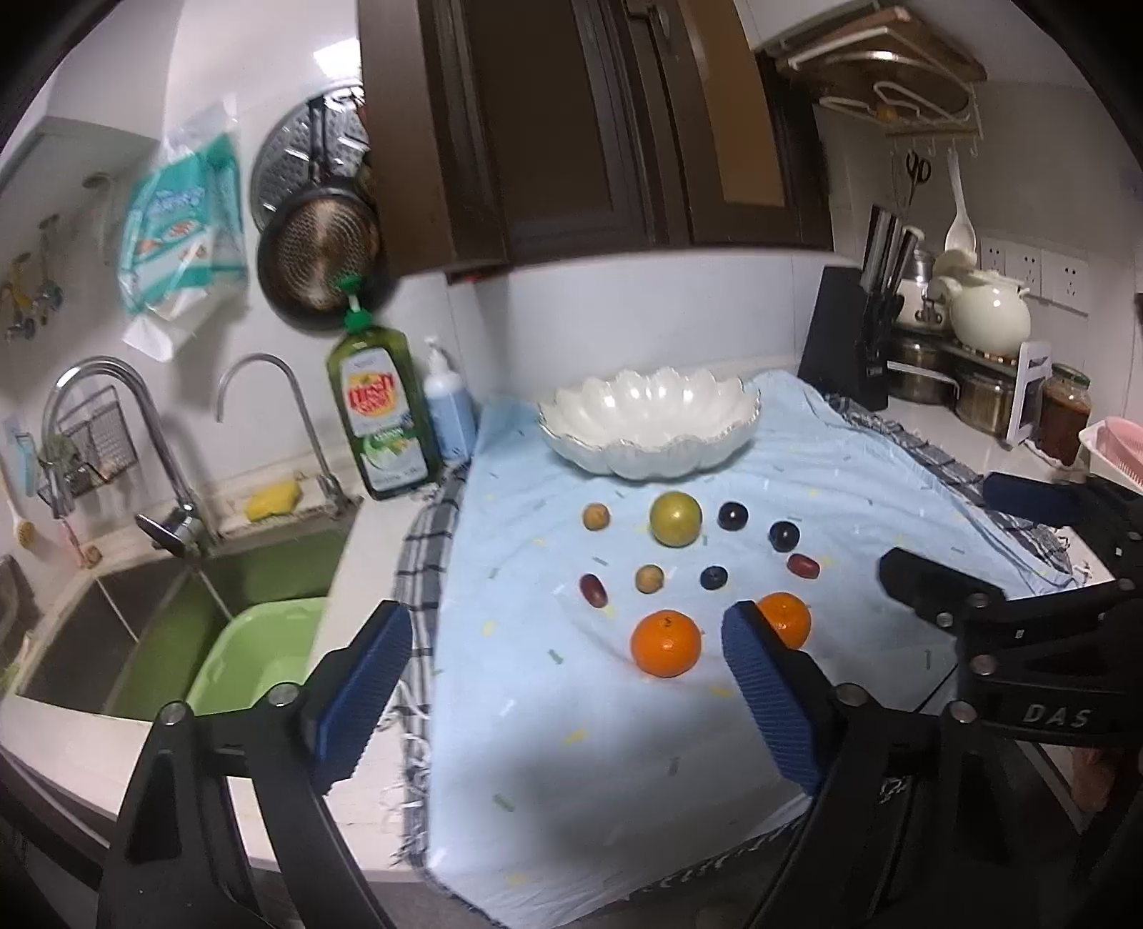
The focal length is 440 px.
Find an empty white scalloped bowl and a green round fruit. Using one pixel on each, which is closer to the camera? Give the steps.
Empty white scalloped bowl: at (647, 422), depth ~ 64.2 cm
Green round fruit: at (676, 519), depth ~ 37.9 cm
Depths: 37.9 < 64.2
Closer: green round fruit
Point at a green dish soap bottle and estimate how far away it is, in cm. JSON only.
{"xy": [381, 415], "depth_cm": 51.4}
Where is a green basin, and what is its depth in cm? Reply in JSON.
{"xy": [258, 665], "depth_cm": 53.9}
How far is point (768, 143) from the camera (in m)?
0.592
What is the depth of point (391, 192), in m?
0.274
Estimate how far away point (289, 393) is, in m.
0.576
